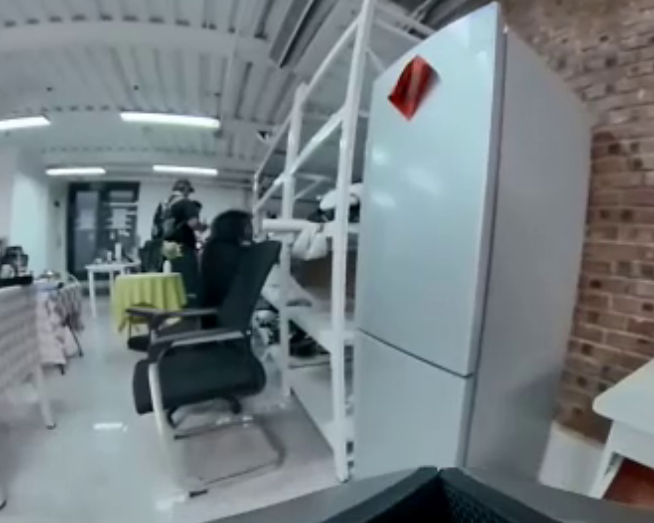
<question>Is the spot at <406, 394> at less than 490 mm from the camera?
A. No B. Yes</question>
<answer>A</answer>
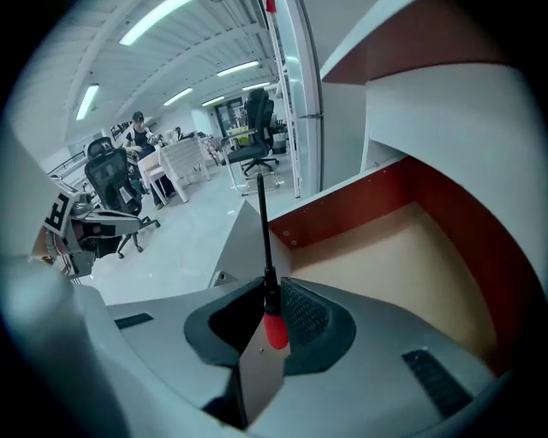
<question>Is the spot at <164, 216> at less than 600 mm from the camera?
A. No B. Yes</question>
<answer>A</answer>
